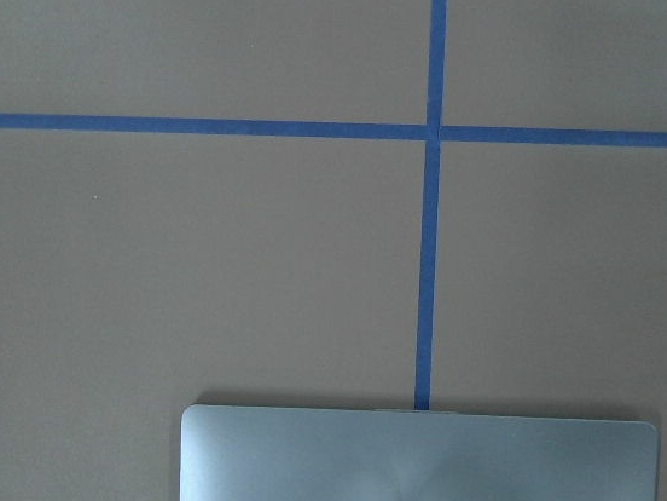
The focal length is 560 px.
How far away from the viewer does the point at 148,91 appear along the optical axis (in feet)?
1.22

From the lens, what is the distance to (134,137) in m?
0.37

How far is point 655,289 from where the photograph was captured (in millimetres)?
362

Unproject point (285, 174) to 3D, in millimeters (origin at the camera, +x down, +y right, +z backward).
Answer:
(-49, -31, -369)

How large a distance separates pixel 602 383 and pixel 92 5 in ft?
1.36

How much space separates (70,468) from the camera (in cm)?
37.3

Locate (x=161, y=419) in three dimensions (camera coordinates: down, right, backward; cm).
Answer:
(11.3, -11.5, -37.2)

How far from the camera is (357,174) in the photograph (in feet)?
1.20

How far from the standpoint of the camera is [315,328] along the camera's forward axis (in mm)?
369

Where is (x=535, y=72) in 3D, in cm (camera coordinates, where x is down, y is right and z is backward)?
(-11.4, 13.0, -36.2)

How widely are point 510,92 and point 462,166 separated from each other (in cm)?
5.6

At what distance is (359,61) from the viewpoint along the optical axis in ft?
1.20

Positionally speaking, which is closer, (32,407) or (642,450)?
(642,450)

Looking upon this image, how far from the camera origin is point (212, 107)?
37.0cm

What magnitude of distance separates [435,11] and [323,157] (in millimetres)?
118

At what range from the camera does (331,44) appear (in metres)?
0.37

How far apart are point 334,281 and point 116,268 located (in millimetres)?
145

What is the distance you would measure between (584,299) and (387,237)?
0.438ft

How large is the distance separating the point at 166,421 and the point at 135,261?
10.8 cm
